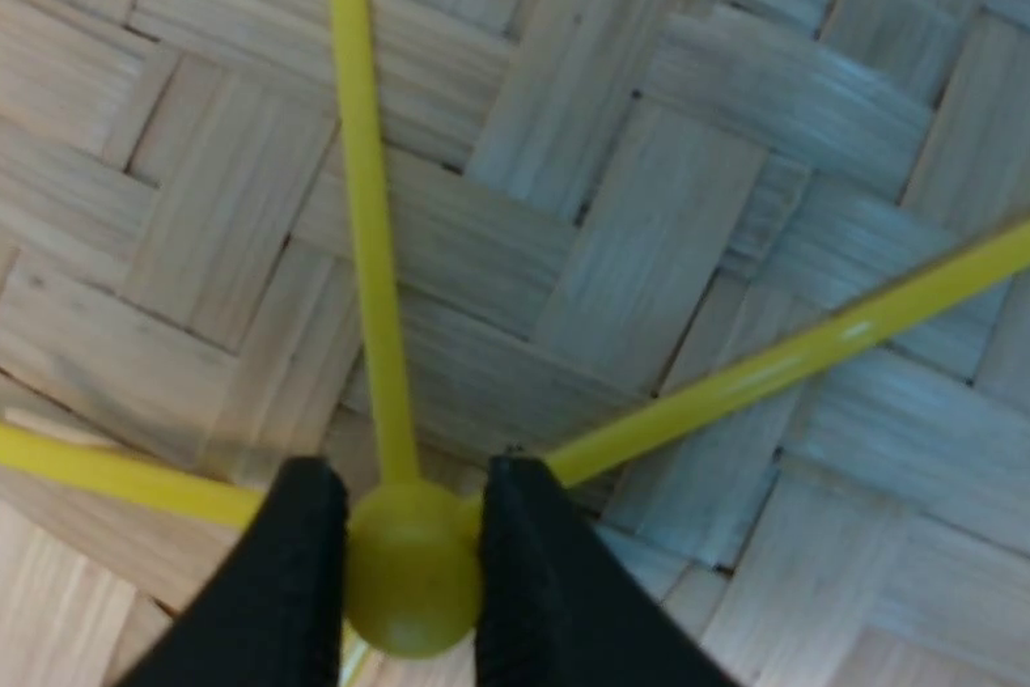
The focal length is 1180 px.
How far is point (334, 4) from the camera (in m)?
0.137
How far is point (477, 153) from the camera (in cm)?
13.5
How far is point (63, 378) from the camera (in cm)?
14.1
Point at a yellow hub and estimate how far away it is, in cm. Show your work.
Pixel: (410, 572)
Opposite edges: (412, 482), (412, 657)
Size in pixels = 657 − 482 = 175 px
Actual size ≈ 1.7 cm
Distance from the camera = focal length × actual size ÷ size in pixels = 1180 × 1.7 ÷ 175 = 11.5 cm
